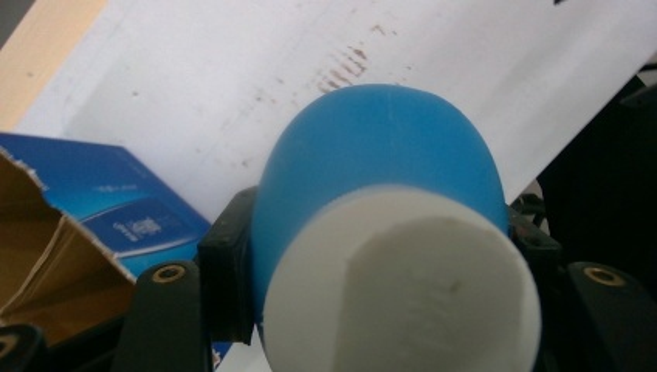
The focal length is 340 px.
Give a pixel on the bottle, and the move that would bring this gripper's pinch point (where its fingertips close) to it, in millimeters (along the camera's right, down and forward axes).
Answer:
(380, 179), offset (1, -9, -44)

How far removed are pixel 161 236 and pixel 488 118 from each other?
35.8 cm

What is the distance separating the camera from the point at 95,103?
402mm

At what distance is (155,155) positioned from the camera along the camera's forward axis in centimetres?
40.0

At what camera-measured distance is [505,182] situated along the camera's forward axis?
0.379 meters

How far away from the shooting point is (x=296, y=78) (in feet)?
1.253

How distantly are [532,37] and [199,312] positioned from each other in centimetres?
43.4

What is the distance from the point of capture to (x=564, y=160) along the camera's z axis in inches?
20.34

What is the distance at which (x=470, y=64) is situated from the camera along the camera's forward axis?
371 millimetres

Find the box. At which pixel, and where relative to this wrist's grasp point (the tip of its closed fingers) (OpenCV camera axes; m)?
(93,210), offset (-0.195, 0.011, 0.149)

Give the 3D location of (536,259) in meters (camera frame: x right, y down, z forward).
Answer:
(0.047, 0.016, 0.075)

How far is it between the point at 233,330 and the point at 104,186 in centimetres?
28.9

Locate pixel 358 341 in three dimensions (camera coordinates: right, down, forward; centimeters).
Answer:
(0.5, 2.6, 5.6)

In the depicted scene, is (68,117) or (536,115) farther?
(68,117)

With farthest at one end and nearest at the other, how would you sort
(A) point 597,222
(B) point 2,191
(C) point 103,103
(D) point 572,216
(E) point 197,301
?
(D) point 572,216
(A) point 597,222
(C) point 103,103
(B) point 2,191
(E) point 197,301

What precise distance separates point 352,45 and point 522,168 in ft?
0.773

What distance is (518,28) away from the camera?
366 mm

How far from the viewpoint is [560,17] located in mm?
363
